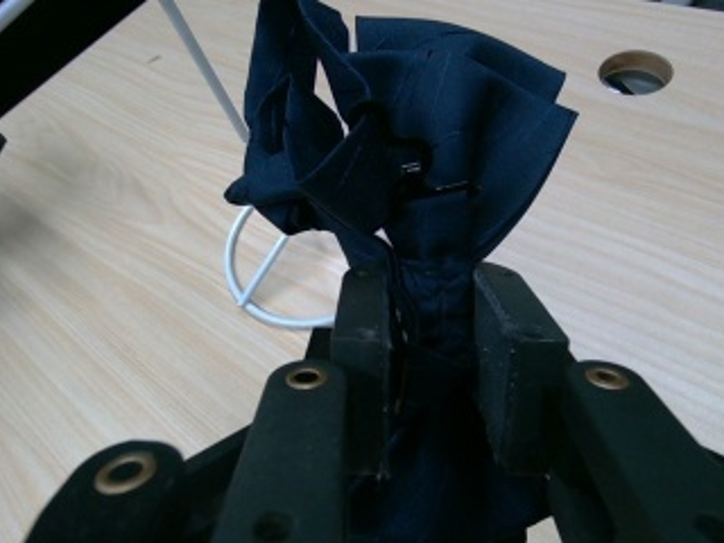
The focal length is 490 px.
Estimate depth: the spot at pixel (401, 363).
approx. 4 inches
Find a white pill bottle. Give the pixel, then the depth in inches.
This image doesn't seem to have a white pill bottle in it.
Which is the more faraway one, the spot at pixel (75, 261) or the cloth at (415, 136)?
the spot at pixel (75, 261)
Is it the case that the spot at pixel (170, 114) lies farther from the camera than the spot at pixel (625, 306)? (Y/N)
Y
